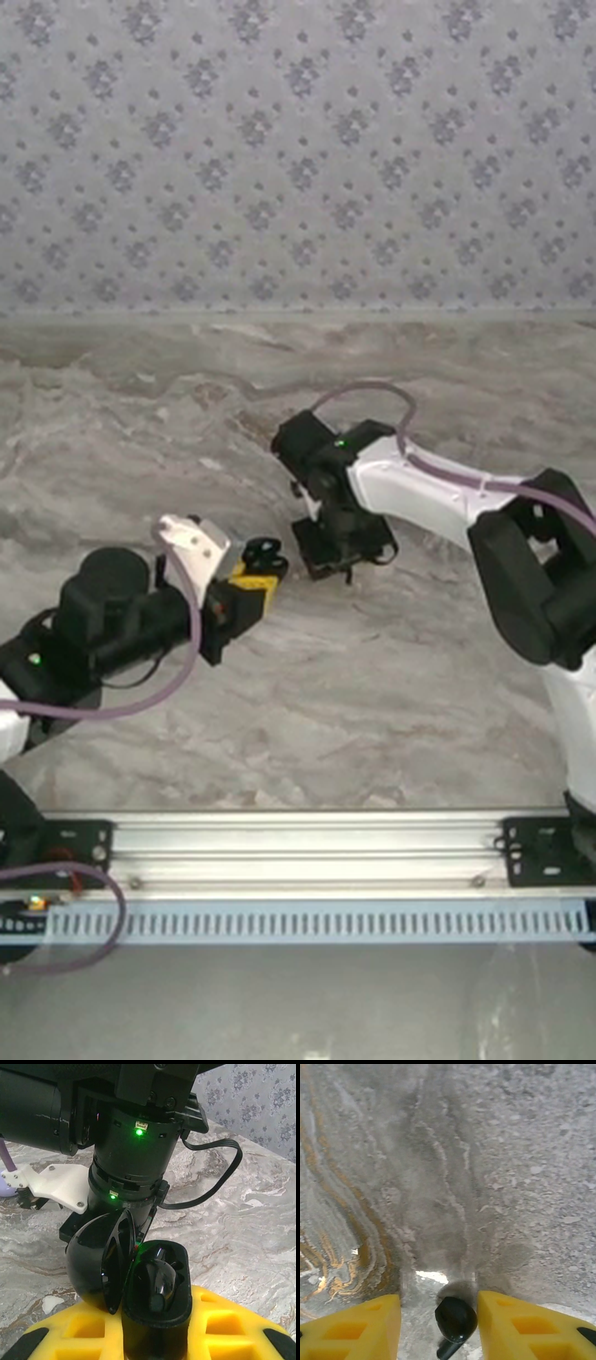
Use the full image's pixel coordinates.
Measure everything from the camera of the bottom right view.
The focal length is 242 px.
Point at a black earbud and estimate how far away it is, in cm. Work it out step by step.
Position in the image: (455, 1318)
Endpoints: (439, 1328), (476, 1326)
Size in the image = sqrt((476 - 439)**2 + (1328 - 1326)**2) = 37 px
Real size ~ 1.4 cm
Distance from the camera = focal length * real size / size in the image = 242 * 1.4 / 37 = 9.2 cm
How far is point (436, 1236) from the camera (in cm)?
8.7
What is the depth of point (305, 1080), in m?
0.070
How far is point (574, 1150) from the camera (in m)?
0.076
